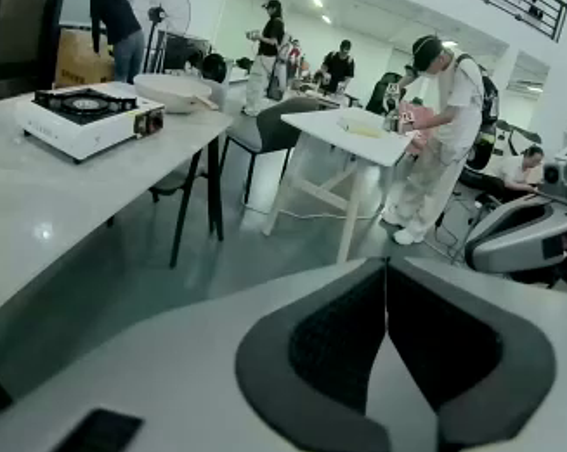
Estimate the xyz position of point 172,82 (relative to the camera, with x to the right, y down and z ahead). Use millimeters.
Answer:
(-503, -554, 1027)

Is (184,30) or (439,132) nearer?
(439,132)

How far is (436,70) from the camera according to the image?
114.1 centimetres

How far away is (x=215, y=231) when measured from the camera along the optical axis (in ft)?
5.436

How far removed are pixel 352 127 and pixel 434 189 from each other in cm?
79.0

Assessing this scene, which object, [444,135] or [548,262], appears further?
[444,135]

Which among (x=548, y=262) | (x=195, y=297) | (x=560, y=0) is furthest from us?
(x=560, y=0)

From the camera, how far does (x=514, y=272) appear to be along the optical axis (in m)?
0.173

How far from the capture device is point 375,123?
1.605 metres

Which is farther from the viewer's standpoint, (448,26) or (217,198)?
(448,26)

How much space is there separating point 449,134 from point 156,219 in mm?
1839

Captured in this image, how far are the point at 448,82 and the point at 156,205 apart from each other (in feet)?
6.404

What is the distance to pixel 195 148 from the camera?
2.539 ft

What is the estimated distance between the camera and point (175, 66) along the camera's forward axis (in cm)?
319.0

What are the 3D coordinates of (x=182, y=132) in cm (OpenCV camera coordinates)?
(-33.6, -27.8, 84.3)

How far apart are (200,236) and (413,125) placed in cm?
143.8

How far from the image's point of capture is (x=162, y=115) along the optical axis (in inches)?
30.61

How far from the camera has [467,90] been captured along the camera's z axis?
1.108 m

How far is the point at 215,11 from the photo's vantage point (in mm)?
3967

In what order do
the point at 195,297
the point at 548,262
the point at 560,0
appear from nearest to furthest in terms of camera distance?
the point at 548,262 → the point at 195,297 → the point at 560,0

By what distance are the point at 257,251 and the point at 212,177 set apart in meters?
0.509

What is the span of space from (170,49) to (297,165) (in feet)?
9.507

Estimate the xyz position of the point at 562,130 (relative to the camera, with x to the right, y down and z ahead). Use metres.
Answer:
(3.913, -1.081, 2.166)
